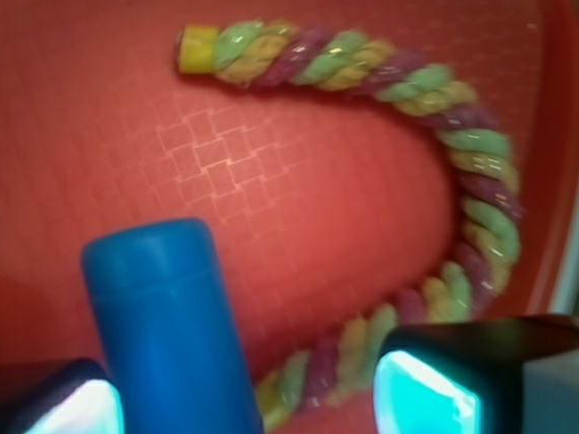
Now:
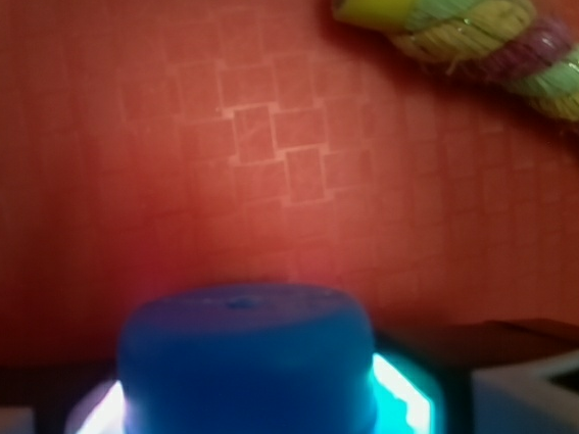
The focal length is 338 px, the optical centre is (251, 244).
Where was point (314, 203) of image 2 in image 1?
[195, 176]
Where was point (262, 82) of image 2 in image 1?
[149, 115]
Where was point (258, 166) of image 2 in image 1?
[157, 162]
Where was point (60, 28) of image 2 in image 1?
[33, 109]
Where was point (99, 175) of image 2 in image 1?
[68, 185]
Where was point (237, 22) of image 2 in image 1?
[128, 87]
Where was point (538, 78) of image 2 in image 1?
[305, 71]
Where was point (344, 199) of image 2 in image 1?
[213, 170]
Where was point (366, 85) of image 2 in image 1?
[210, 103]
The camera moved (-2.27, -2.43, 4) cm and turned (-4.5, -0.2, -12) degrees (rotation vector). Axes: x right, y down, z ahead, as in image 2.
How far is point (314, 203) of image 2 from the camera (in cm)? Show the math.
Same point in image 1: (195, 176)
Lens distortion: small
With the camera's turn undone = (195, 176) rotated by (4.5, 0.2, 12) degrees = (214, 138)
Shift in x = 214 - 314 = -100 px
Pixels from centre = 214 - 251 = -37 px
Depth = (focal length * move right - pixels from centre * move ahead) / shift = (338 * (-2.27) - (-37) * 4) / (-100) = (-767.26 - (-148)) / (-100) = -619.26 / (-100) = 6.2 cm
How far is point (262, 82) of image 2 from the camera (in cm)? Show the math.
Same point in image 1: (149, 115)
Lens distortion: small
With the camera's turn undone = (149, 115) rotated by (4.5, 0.2, 12) degrees = (179, 65)
Shift in x = 179 - 262 = -83 px
Pixels from centre = 179 - 251 = -72 px
Depth = (focal length * move right - pixels from centre * move ahead) / shift = (338 * (-2.27) - (-72) * 4) / (-83) = (-767.26 - (-288)) / (-83) = -479.26 / (-83) = 5.8 cm
